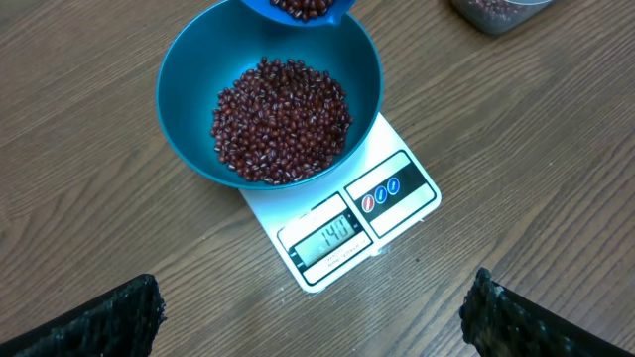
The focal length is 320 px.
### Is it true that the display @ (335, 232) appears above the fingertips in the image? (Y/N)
Y.

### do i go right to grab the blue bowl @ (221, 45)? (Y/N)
N.

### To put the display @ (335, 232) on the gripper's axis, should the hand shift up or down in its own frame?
For pointing at the display @ (335, 232), the required vertical shift in the tool frame is down.

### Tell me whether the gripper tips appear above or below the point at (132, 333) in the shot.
The gripper tips appear above the point at (132, 333) in the shot.

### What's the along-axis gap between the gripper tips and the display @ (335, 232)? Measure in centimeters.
About 16.8 cm.

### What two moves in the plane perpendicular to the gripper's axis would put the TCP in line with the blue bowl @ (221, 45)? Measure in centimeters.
It's 8.6 cm left and 5.4 cm up in the gripper's frame.

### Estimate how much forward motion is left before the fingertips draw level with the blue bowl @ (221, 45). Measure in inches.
9.3 in forward.

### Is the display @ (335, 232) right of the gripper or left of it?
The answer is right.

